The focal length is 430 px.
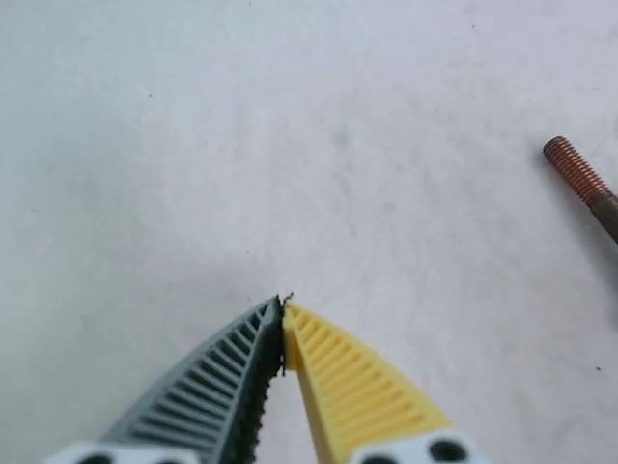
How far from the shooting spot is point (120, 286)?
0.569ft

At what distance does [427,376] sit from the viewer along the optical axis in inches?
5.90

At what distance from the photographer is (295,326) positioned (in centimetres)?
11.7

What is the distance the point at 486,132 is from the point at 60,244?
0.598 ft

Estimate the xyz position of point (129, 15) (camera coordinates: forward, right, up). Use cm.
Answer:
(22.4, -9.2, 11.2)

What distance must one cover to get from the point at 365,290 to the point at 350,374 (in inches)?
2.62

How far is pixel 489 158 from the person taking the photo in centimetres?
17.5

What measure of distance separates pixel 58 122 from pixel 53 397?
0.124 meters

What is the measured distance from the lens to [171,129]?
0.648 ft

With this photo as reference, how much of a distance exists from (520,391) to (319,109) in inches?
5.28

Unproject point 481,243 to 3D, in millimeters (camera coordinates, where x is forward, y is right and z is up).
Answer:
(164, 64, -3)

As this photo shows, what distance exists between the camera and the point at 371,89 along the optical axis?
192 millimetres

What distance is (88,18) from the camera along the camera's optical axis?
22.7cm

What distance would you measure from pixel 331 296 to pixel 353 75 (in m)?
0.100

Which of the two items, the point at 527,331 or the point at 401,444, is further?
the point at 527,331

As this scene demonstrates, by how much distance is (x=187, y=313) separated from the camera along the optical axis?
0.167 meters

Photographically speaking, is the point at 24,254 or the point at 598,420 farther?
the point at 24,254

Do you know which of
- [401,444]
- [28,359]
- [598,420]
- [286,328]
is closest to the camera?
[401,444]

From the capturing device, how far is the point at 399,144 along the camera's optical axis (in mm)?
182

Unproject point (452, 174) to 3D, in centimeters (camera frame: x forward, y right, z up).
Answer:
(17.5, 5.7, 2.4)

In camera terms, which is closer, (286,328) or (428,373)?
(286,328)

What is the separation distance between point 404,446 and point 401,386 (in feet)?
0.060

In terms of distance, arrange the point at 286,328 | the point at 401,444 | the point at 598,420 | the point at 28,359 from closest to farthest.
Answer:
the point at 401,444 < the point at 286,328 < the point at 598,420 < the point at 28,359
